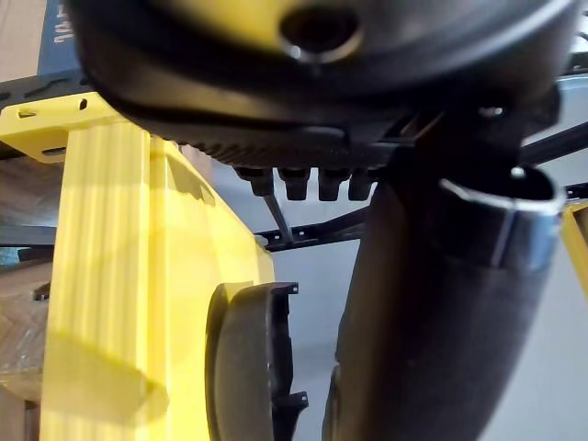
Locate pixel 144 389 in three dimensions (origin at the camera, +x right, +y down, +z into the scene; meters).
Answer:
(-0.071, 0.068, 0.122)

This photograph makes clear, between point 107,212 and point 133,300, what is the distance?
1.89 inches

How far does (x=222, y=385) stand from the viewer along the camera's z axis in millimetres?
193

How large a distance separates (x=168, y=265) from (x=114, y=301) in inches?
1.19

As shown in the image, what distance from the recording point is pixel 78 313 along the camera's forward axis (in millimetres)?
128

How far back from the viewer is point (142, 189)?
0.146 m

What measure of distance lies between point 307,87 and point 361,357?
0.197ft

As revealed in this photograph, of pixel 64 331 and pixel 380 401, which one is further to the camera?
pixel 64 331

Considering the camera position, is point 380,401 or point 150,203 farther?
point 150,203

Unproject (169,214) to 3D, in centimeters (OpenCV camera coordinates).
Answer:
(-8.0, -1.3, 16.2)

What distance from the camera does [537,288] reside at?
0.049 metres

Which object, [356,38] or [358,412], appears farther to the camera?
[358,412]

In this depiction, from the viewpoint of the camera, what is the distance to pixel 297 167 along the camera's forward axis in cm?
7.5

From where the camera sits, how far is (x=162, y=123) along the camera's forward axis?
50mm

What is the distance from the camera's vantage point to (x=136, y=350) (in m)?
0.125

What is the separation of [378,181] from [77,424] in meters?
0.156

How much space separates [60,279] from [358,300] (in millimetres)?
146

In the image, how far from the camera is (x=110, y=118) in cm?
15.0

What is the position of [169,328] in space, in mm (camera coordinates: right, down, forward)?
(-70, 47, 142)

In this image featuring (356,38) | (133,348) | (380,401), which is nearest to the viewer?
(356,38)

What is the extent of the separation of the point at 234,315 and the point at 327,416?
0.437 feet

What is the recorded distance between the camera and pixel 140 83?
4.5 centimetres

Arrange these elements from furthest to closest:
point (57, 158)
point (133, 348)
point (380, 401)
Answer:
point (57, 158) → point (133, 348) → point (380, 401)
